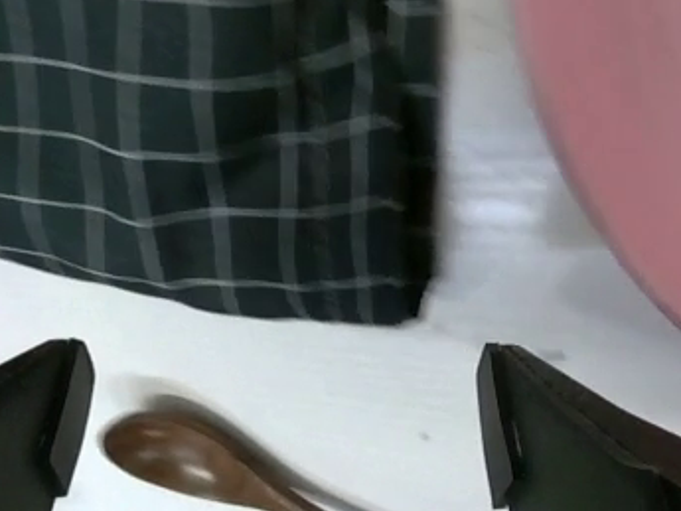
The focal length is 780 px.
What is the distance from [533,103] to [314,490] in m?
0.14

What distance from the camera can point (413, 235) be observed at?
0.566 feet

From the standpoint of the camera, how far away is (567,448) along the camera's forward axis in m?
0.10

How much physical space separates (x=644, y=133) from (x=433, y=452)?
0.11 meters

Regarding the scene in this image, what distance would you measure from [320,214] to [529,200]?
0.144 feet

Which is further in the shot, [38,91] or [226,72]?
[38,91]

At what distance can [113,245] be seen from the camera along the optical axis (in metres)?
0.19

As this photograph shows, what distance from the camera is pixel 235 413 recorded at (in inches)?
9.32

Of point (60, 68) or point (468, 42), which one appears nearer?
point (468, 42)

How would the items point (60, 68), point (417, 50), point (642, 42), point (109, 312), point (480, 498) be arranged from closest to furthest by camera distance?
point (642, 42) → point (417, 50) → point (60, 68) → point (480, 498) → point (109, 312)

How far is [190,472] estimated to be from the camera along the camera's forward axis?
0.789 ft

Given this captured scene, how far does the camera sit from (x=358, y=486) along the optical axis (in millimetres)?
232

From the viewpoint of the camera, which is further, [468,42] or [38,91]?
[38,91]

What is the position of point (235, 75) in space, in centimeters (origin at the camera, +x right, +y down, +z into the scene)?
(-2.1, -3.6, 15.6)

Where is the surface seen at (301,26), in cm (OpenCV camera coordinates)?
(-0.8, -4.4, 15.0)

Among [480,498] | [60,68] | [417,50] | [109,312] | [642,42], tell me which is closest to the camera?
[642,42]

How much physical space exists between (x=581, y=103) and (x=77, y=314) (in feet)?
0.57

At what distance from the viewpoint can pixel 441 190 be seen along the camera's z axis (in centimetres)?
16.9

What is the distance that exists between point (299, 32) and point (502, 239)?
0.203 feet

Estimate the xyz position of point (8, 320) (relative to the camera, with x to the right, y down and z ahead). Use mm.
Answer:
(-113, 22, 260)

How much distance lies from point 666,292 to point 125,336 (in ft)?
0.54

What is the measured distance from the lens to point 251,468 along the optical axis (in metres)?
0.24

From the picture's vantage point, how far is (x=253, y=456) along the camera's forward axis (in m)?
0.24
